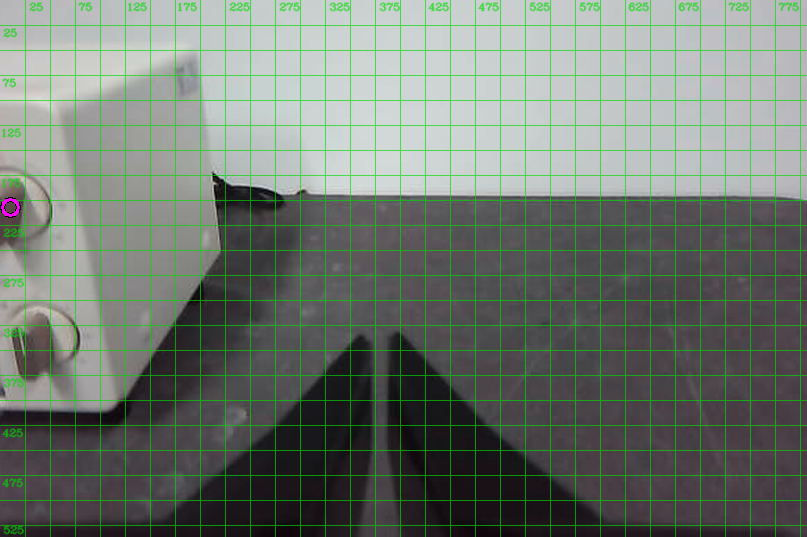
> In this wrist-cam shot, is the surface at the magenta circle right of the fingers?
No.
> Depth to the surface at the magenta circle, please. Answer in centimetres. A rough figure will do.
29 cm.
